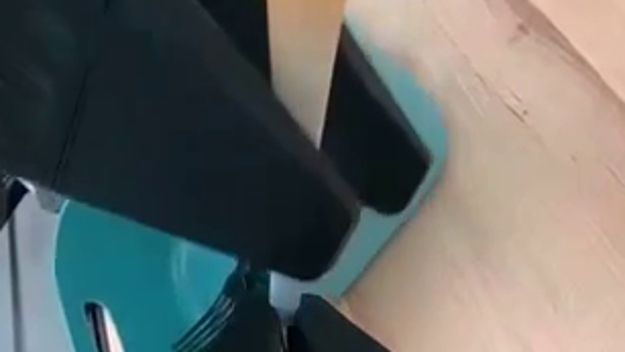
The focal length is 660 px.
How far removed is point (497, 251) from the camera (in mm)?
265

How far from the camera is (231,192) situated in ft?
0.25

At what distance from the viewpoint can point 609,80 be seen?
25.3 cm

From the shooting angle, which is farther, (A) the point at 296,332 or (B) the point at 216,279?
(B) the point at 216,279

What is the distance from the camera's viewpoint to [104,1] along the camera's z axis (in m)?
0.07

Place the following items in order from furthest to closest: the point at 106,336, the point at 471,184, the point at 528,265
the point at 106,336 > the point at 471,184 > the point at 528,265

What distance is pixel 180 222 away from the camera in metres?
0.08

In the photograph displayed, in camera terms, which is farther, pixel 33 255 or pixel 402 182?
pixel 33 255

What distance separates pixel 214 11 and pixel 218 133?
4.9 centimetres

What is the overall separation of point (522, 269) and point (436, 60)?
10.5 centimetres

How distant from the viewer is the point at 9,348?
8.293ft

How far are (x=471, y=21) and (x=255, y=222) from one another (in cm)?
24.9

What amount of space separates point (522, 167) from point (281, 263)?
0.21 m

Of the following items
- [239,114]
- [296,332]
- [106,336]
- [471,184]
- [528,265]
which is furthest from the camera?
[106,336]

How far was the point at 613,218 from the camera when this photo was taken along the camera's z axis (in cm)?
23.9

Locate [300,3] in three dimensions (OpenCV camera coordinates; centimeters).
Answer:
(-0.2, -2.0, 7.7)

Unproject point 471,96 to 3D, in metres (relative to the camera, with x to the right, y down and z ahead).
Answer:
(0.066, -0.033, 0.292)

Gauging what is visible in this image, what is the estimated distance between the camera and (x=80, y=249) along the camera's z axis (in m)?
0.36

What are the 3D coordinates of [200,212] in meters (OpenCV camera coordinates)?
(-0.013, 0.004, 0.077)

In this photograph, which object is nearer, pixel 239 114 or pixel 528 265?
pixel 239 114

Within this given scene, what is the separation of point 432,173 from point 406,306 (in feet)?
0.19

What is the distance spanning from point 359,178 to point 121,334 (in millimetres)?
265

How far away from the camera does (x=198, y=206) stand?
7.7 cm
